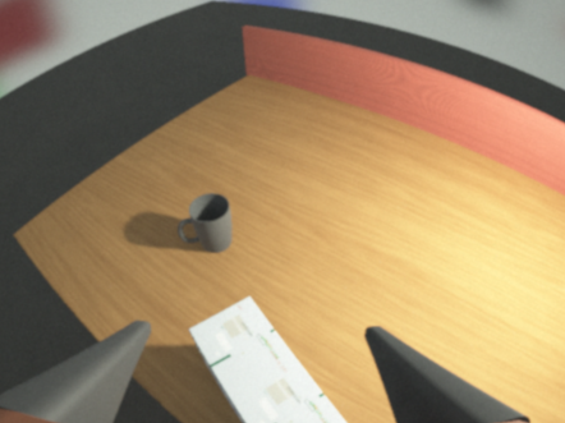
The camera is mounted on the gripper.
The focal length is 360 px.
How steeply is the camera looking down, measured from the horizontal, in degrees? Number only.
46

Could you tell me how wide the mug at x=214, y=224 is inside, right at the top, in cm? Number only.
6.9

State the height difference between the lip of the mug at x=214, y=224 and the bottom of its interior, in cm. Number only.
8.6

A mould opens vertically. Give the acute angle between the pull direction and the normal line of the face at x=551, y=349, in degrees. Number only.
0

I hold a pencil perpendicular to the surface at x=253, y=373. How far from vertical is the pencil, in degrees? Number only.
0

